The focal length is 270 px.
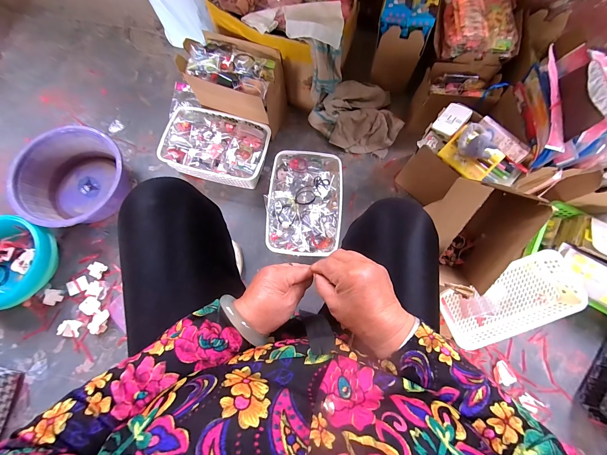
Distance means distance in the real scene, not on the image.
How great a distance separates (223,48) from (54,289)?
0.81 m

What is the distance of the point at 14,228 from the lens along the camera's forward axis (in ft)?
2.48

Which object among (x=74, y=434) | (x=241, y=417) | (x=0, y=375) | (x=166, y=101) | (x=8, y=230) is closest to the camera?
(x=241, y=417)

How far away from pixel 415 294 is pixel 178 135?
2.438 ft

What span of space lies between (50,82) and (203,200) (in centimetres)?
100.5

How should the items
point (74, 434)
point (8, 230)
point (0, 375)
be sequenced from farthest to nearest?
point (8, 230)
point (0, 375)
point (74, 434)

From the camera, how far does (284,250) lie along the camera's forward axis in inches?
28.56

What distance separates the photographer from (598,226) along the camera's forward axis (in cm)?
71.6

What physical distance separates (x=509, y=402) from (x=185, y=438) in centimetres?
28.9

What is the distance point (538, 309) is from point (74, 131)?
4.089ft

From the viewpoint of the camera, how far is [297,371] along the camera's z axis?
0.740 feet

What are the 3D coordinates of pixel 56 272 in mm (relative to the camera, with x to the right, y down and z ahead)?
(-710, 129, 775)

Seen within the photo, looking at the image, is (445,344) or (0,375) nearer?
(445,344)

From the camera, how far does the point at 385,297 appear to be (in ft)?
0.95

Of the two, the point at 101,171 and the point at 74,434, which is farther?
the point at 101,171

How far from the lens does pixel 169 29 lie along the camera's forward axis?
92.8 centimetres

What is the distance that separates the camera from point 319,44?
0.67 m

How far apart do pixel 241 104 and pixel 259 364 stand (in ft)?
2.31

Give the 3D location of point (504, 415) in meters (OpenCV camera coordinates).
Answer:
(0.184, 0.172, 0.246)

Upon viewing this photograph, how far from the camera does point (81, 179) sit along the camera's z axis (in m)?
0.83

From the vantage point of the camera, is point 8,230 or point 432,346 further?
point 8,230

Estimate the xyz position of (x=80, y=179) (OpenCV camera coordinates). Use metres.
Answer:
(-0.689, -0.149, 0.831)

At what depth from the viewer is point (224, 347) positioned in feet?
0.93
